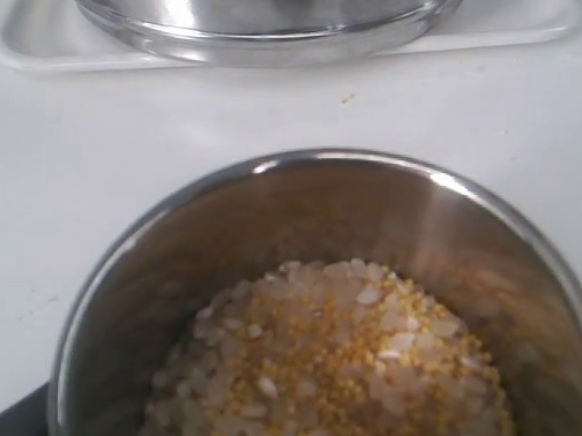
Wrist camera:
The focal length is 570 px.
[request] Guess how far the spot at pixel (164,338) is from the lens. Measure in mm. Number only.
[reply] 98
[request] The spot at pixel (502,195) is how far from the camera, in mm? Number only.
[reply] 194
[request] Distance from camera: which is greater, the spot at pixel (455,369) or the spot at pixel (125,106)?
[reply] spot at pixel (125,106)
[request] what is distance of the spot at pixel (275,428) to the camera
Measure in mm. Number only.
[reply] 91
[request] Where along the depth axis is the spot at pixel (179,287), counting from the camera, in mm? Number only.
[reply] 96
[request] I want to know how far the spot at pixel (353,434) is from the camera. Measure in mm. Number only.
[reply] 90
